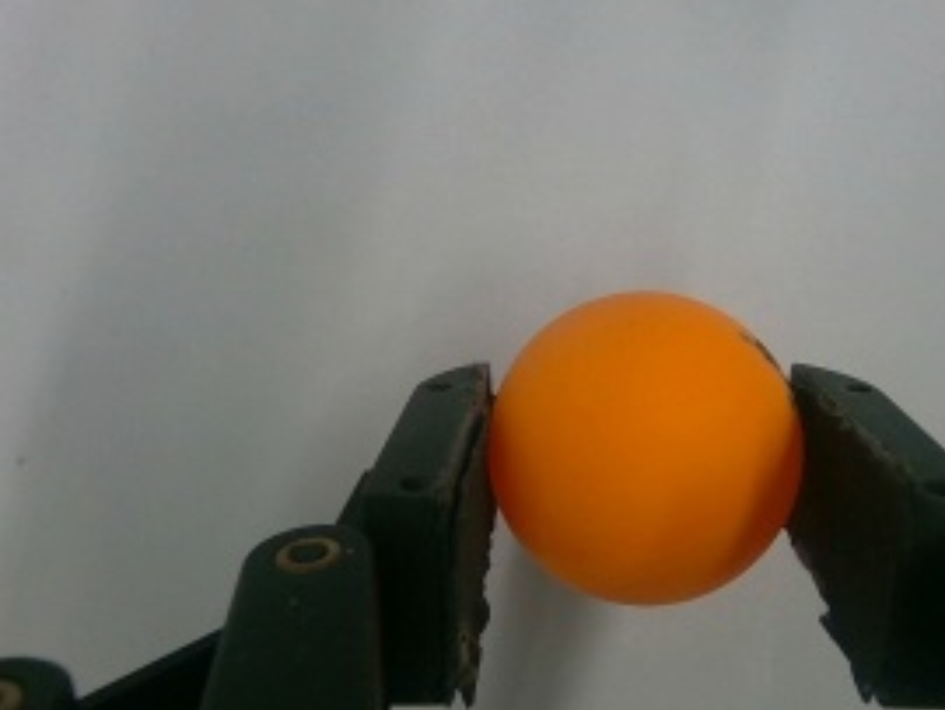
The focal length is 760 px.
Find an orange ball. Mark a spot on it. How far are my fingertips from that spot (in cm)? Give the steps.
Where the fingertips would meet: pixel (639, 428), depth: about 11.4 cm
Orange ball: pixel (642, 449), depth: about 7.4 cm
Ahead = object depth - fingertip depth = 7.4 - 11.4 = -4.0 cm
Right of the fingertips: about -0.3 cm
Down from the fingertips: about -0.1 cm
Straight-line distance = sqrt(ahead^2 + right^2 + down^2) = sqrt((-4.0)^2 + (-0.3)^2 + (-0.1)^2) = 4.0 cm
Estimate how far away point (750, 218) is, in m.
0.149
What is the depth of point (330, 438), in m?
0.142
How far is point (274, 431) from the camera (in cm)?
14.2
